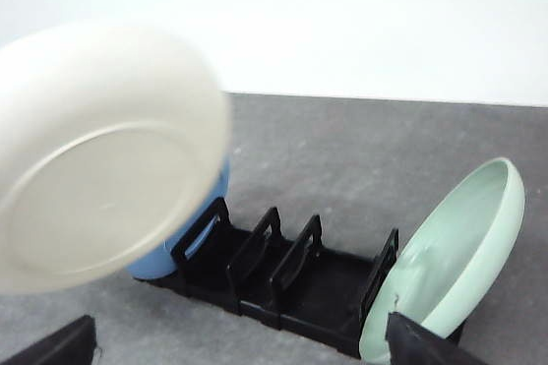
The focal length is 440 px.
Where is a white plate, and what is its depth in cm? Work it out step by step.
Position in the image: (83, 135)
Edge pixels: (74, 24), (74, 284)
Apparent size = 284 - 24 = 260 px
True size ~ 17.4 cm
Distance = focal length * true size / apparent size = 440 * 17.4 / 260 = 29.4 cm
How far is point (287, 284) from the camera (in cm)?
48.8
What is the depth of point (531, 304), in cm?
42.3
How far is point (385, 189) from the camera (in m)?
0.60
